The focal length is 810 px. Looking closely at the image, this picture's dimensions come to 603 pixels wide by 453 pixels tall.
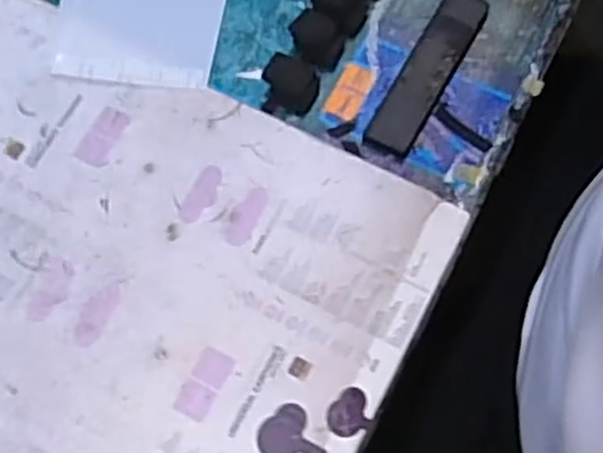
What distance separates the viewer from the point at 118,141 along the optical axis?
1.570 ft

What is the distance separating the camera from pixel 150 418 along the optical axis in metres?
0.429

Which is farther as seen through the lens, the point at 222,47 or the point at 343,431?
the point at 222,47

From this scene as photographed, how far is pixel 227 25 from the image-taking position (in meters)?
0.503

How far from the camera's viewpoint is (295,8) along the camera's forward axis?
0.505 metres

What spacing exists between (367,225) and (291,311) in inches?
2.56

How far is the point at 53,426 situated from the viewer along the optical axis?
42.9 centimetres

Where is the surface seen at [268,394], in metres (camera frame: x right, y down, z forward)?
(-0.017, 0.089, 0.429)

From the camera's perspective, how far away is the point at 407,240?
451mm

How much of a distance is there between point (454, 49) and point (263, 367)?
0.221m

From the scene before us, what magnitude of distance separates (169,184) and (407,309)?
0.154 meters

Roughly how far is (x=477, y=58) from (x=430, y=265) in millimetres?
137

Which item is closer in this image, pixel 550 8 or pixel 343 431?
pixel 343 431

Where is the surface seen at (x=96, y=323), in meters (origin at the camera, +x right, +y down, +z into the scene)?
(-0.111, 0.053, 0.445)

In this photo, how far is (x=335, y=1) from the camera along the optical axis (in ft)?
1.571

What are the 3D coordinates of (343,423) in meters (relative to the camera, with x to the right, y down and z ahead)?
(0.022, 0.103, 0.422)

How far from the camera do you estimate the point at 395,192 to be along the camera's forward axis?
0.458 meters

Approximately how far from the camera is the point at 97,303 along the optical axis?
44.8 cm

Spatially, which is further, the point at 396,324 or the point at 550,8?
the point at 550,8

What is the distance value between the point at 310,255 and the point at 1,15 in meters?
0.250

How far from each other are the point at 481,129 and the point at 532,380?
0.165 meters
